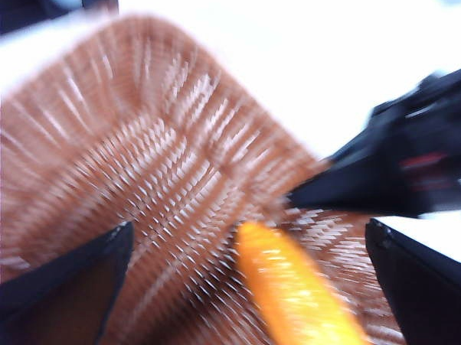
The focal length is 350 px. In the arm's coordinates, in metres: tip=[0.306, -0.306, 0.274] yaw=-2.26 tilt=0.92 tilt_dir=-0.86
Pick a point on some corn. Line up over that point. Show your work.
Corn: at (295, 291)
Going straight down, the gripper lands at: (199, 316)
Gap right in the picture ≈ 0.050 m
Gap up in the picture ≈ -0.002 m
Picture right, in the arm's axes = (cos(yaw), sin(yaw)) = (cos(-2.26), sin(-2.26)) = (-0.636, -0.772)
Picture up, in the arm's axes = (-sin(yaw), cos(yaw)) = (0.772, -0.636)
Move = gap right × picture right + gap up × picture up = 0.050 × (-0.636, -0.772) + (-0.002) × (0.772, -0.636) = (-0.033, -0.037) m
Goal = tip + move = (0.306, -0.306) + (-0.033, -0.037) = (0.273, -0.343) m
Length of the move = √((-0.033)² + (-0.037)²) = 0.050 m
Lined up already (within 0.02 m)? 0.050 ≥ 0.02, so no
